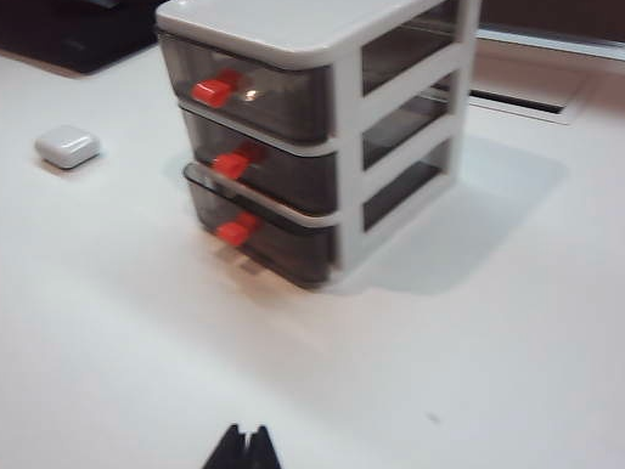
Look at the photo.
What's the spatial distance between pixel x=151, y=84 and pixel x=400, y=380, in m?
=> 0.469 m.
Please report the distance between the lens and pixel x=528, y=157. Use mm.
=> 451 mm.
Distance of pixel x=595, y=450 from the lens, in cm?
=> 26.1 cm.
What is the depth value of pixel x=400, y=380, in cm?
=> 29.7 cm.
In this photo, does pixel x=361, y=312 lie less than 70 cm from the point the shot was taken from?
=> Yes.
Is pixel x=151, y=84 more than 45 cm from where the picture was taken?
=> Yes.
